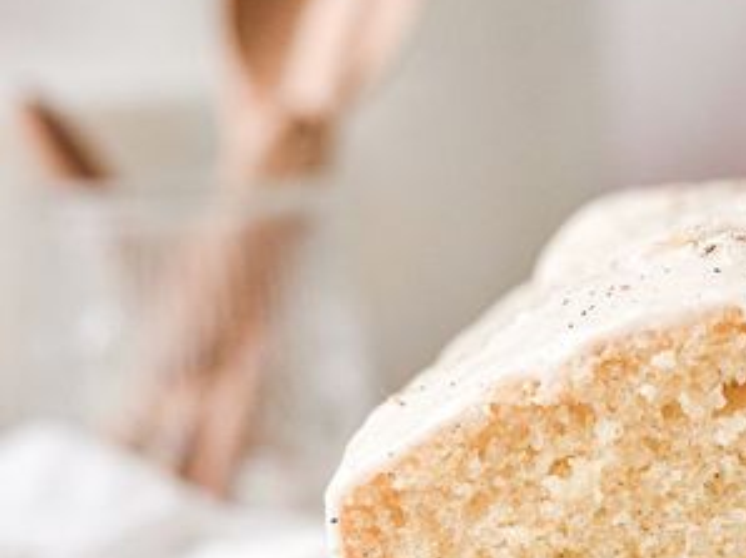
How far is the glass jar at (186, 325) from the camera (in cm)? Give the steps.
Opposite edges: (60, 345), (364, 345)
Real size ≈ 6.3 cm
Size in the image = 364 − 60 = 304 px
Focal length ≈ 4900 px
Depth = focal length × real size / size in the image = 4900 × 6.3 / 304 = 101.5 cm
